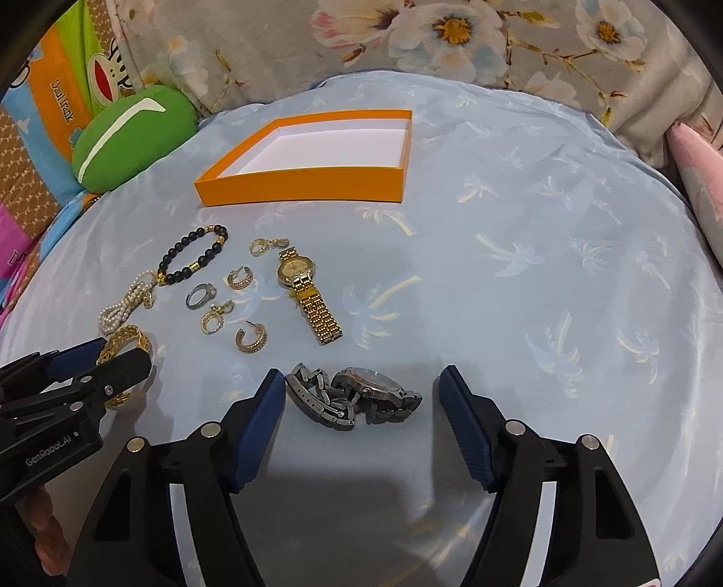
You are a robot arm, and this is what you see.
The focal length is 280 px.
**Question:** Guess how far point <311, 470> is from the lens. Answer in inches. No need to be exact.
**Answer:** Approximately 4 inches.

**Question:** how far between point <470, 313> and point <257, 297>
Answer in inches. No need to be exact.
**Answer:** The distance is about 5 inches.

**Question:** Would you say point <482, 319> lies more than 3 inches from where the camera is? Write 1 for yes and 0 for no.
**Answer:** 1

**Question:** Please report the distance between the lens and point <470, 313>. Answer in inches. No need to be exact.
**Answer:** 6 inches or so.

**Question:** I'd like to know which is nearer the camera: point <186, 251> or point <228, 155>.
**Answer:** Point <186, 251> is in front.

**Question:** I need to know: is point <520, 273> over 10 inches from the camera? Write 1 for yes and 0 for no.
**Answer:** 0

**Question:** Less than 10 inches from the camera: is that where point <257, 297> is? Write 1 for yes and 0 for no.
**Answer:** 1

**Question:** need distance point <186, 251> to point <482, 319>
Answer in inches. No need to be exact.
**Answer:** That's roughly 9 inches.

